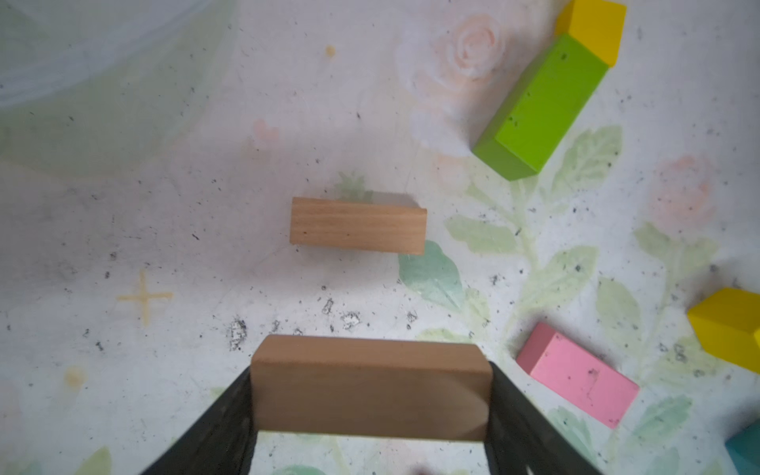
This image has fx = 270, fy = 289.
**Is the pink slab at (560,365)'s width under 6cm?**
Yes.

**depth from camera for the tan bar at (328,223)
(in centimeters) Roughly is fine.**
15cm.

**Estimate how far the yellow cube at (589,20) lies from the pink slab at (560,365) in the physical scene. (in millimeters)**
178mm.

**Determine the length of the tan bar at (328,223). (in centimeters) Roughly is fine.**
7cm.

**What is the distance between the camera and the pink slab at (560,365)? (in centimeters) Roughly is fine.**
15cm.

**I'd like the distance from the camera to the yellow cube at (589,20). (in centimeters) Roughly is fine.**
14cm.

